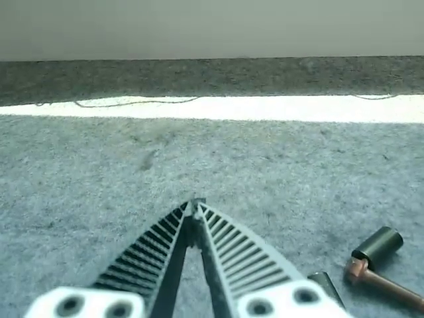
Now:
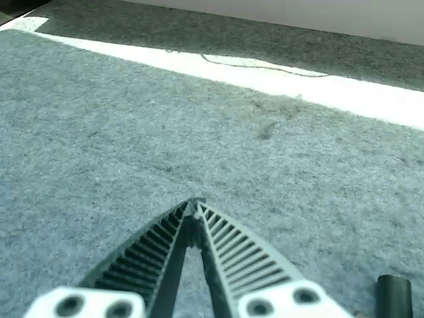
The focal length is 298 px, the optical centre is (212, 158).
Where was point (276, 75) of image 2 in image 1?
[151, 107]
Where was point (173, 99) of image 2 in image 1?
[49, 153]
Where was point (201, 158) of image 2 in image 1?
[83, 205]
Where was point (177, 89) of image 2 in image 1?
[52, 142]
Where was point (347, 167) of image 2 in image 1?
[222, 176]
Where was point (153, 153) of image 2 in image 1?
[31, 213]
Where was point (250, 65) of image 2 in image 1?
[125, 102]
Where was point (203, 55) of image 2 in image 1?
[77, 102]
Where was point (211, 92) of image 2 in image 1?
[88, 136]
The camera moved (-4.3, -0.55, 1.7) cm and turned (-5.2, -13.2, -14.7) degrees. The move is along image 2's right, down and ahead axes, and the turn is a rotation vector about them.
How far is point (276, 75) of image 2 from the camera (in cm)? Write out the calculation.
Same point in image 1: (151, 107)
Lens distortion: small
Without the rotation = (151, 107) rotated by (5.2, 13.2, 14.7) degrees = (238, 75)
Parallax in x = 238 - 276 = -38 px
Pixels from centre = 238 - 212 = 26 px
Depth = (focal length * move right - pixels from centre * move ahead) / parallax = (298 * (-4.3) - 26 * 1.7) / (-38) = (-1281.4 - 44.2) / (-38) = -1325.6 / (-38) = 34.9 cm
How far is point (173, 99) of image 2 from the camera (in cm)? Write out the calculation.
Same point in image 1: (49, 153)
Lens distortion: small
Without the rotation = (49, 153) rotated by (5.2, 13.2, 14.7) degrees = (137, 98)
Parallax in x = 137 - 173 = -36 px
Pixels from centre = 137 - 212 = -75 px
Depth = (focal length * move right - pixels from centre * move ahead) / parallax = (298 * (-4.3) - (-75) * 1.7) / (-36) = (-1281.4 - (-127.5)) / (-36) = -1153.9 / (-36) = 32.1 cm
